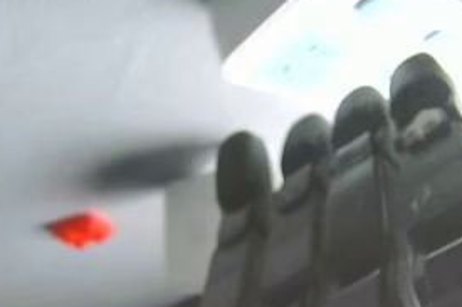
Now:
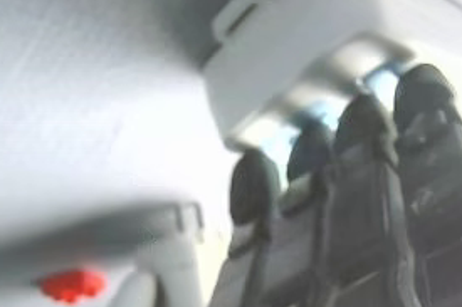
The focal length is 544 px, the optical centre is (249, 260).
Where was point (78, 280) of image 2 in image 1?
[87, 224]
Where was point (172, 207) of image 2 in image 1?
[176, 149]
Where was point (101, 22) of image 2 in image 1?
out of view
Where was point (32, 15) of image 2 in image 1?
out of view
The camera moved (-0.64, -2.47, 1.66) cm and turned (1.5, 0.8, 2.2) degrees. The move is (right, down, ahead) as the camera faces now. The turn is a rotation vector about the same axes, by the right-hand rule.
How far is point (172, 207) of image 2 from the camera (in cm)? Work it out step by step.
In image 1: (176, 149)
Lens distortion: small
Corrected for the turn = (176, 149) rotated by (-1.5, -0.8, -2.2) degrees = (165, 167)
Disparity in y = 167 − 207 = -40 px
Pixels from centre = 167 − 260 = -93 px
Depth = (focal length × move down − pixels from centre × move ahead) ÷ disparity = (544 × (-2.47) − (-93) × 1.66) ÷ (-40) = (-1343.68 − (-154.38)) ÷ (-40) = -1189.3 ÷ (-40) = 29.7 cm
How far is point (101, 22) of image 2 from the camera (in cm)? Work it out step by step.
In image 1: out of view, so can't triangulate
Depth by eye ≈ 15.3 cm
